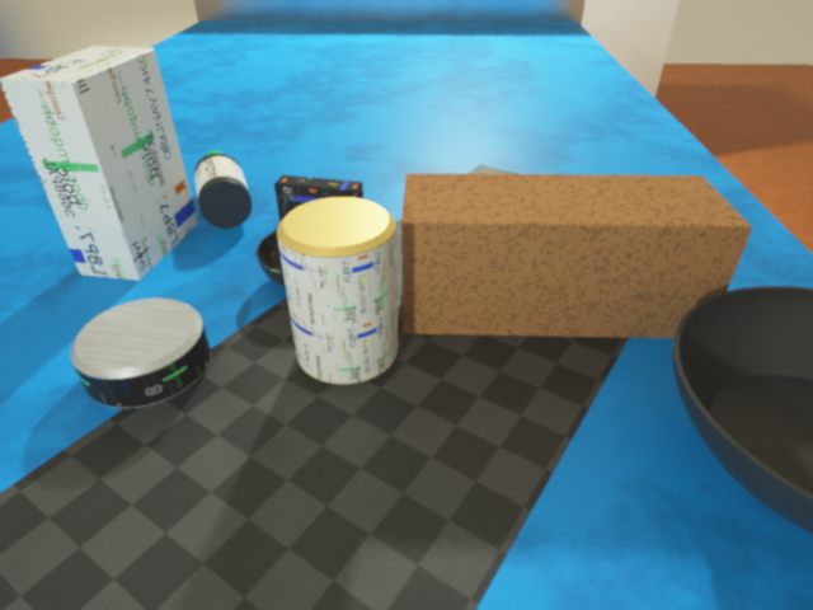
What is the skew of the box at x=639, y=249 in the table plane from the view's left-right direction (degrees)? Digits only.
2
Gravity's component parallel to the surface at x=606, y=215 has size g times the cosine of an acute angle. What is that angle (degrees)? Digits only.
90
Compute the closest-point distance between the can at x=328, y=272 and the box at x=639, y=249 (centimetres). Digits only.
1
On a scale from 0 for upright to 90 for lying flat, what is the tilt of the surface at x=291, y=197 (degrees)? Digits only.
0
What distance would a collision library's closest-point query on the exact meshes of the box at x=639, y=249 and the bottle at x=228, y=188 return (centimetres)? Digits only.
18
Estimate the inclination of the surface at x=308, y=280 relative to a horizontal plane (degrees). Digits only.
90
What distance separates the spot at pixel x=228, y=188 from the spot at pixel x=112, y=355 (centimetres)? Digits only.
24
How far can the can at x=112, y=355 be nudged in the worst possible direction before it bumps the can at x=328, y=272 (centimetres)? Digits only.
6
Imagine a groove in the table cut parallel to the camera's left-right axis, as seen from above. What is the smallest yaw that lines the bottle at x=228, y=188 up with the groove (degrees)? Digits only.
70
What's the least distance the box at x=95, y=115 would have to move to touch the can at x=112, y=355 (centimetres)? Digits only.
8
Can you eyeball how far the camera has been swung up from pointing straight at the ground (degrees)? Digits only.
54
